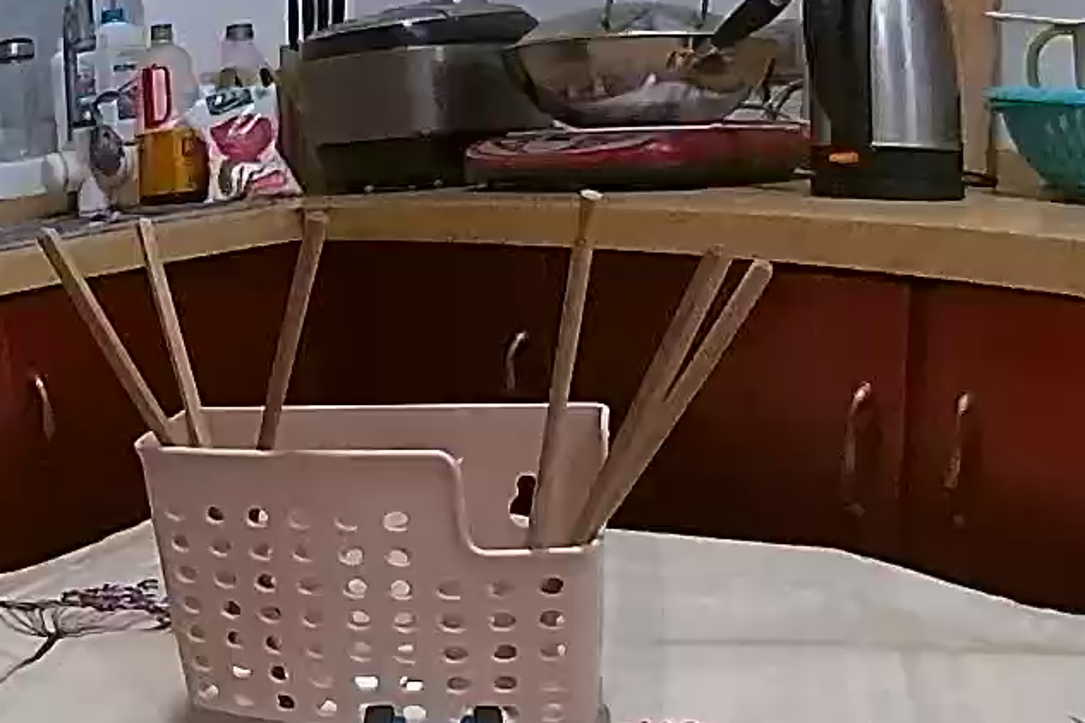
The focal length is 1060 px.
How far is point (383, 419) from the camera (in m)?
0.452
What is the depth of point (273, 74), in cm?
147.8
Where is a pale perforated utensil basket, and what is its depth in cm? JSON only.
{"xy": [342, 569], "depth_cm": 41.2}
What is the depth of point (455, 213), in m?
1.016
